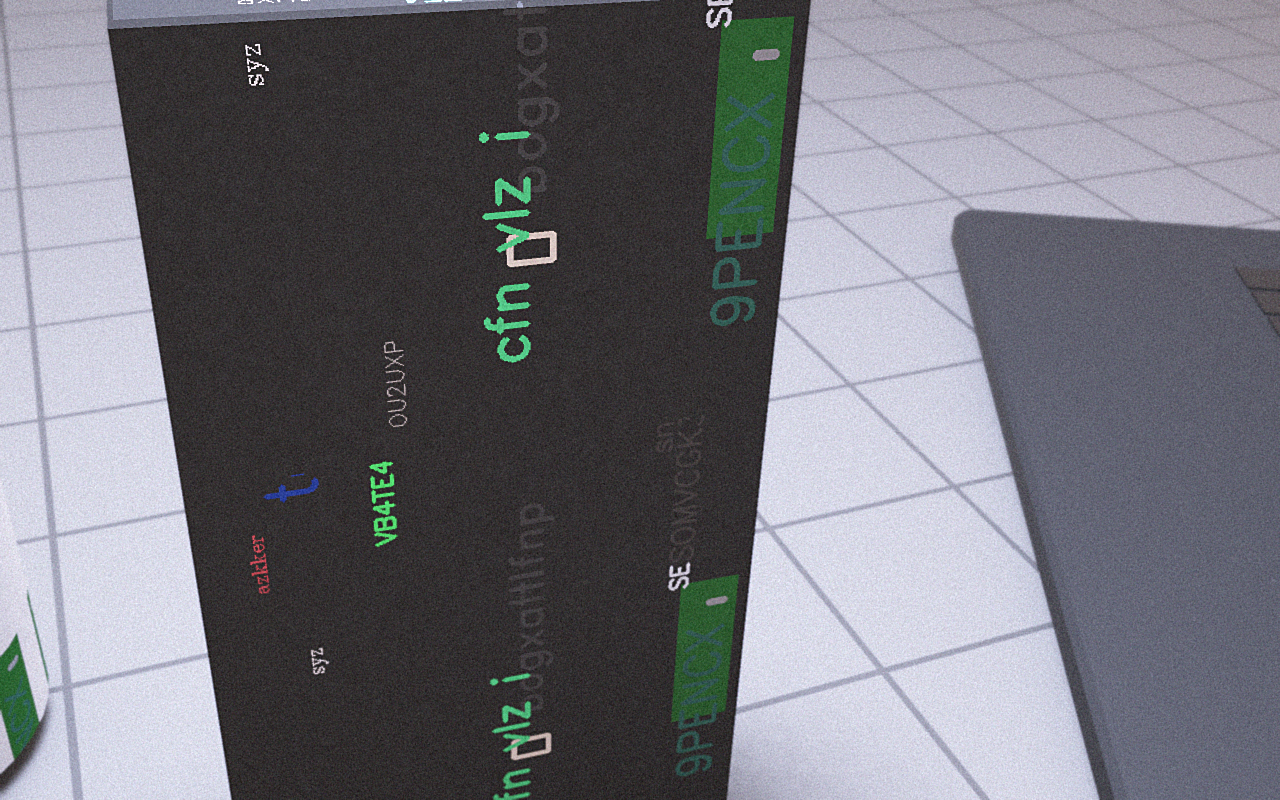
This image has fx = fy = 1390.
- Camera-to-point at 223,508 range?
1) 37.6 centimeters
2) 20.2 centimeters
- 2
- camera to the point at 900,46 distance pls
1) 74.9 centimeters
2) 26.6 centimeters
3) 44.7 centimeters
- 1
- I'm checking: the point at 22,546 further than 30 centimeters from the camera?
1) No
2) Yes
- 2
- depth of the point at 611,313
1) 20.6 centimeters
2) 41.7 centimeters
- 1
